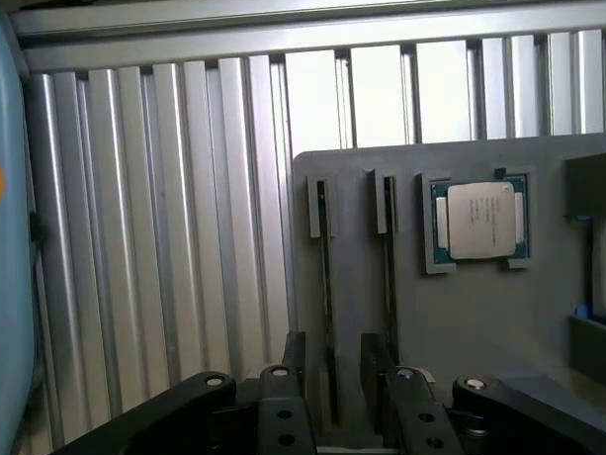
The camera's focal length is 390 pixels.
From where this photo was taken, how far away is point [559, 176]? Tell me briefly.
The estimated depth of point [559, 176] from the camera is 231 millimeters.
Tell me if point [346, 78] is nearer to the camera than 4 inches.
No.
